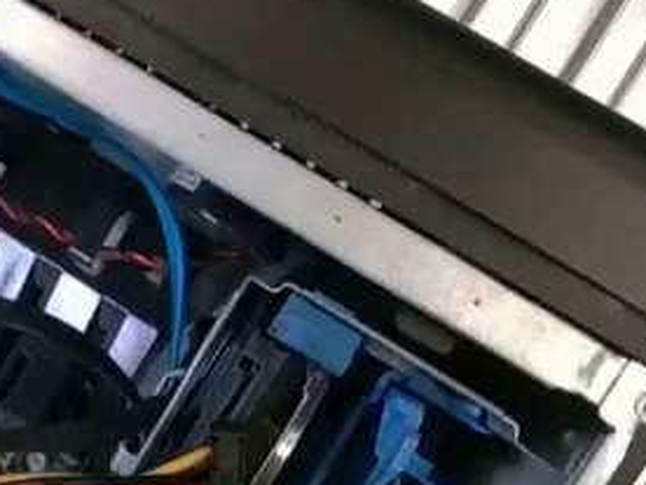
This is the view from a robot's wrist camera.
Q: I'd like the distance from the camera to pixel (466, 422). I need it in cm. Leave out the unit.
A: 20.9
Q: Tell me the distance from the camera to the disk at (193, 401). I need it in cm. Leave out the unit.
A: 18.7
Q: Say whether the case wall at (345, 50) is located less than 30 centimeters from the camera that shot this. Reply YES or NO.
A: YES
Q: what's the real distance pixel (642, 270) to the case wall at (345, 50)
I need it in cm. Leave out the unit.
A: 6.3
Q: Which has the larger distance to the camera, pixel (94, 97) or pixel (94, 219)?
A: pixel (94, 219)
